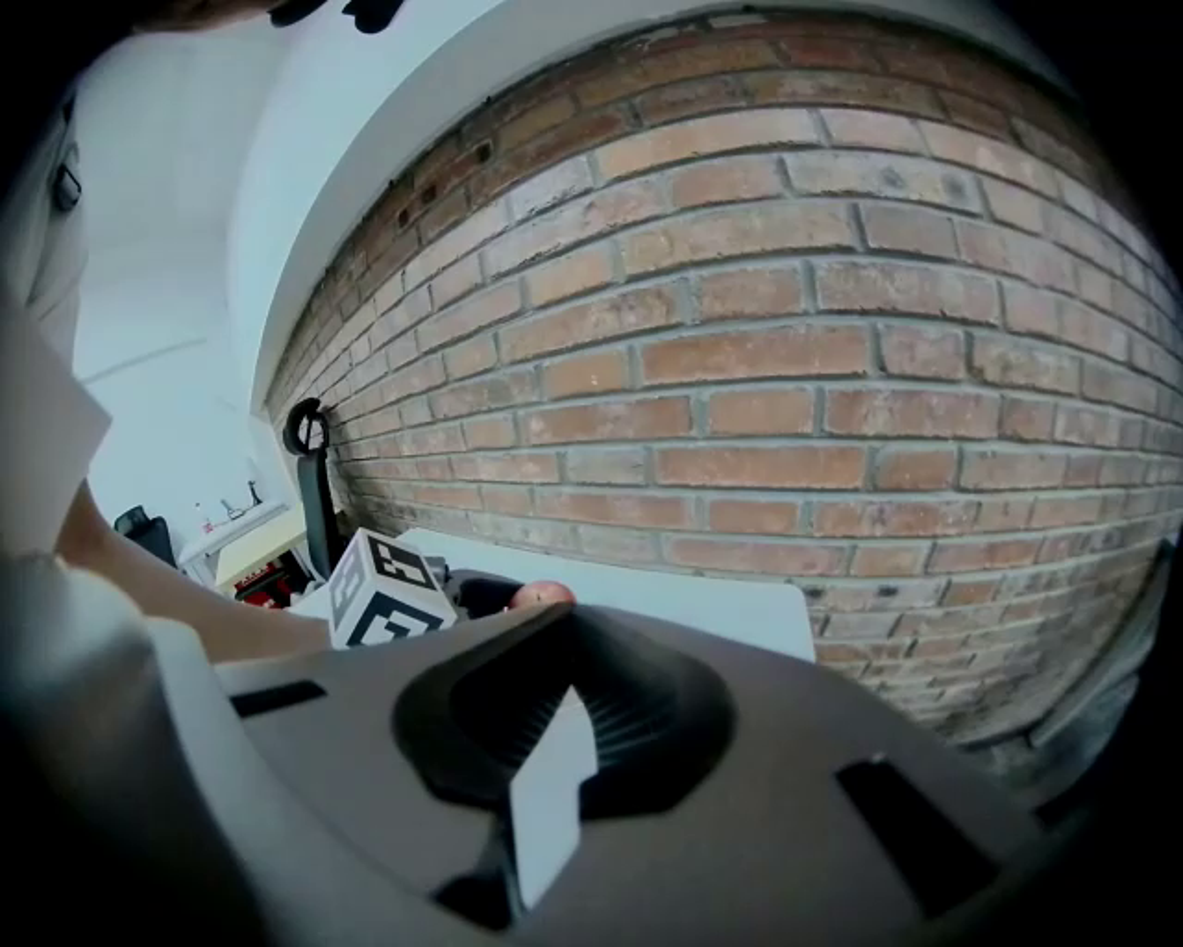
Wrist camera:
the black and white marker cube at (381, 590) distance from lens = 14 cm.
